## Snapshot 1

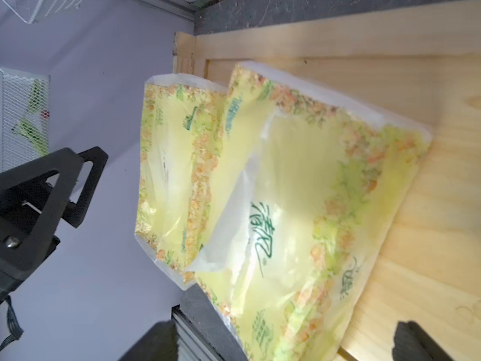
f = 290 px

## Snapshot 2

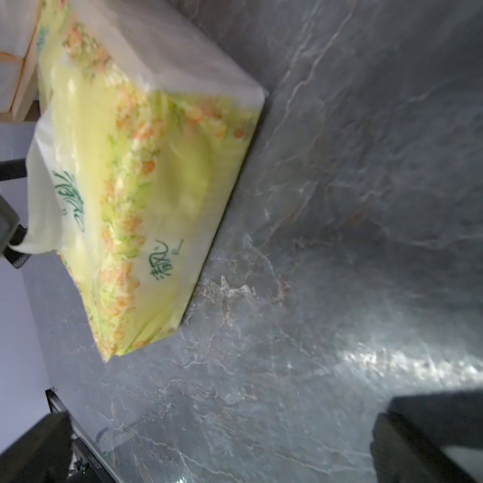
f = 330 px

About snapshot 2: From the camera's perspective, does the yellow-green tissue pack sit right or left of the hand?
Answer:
left
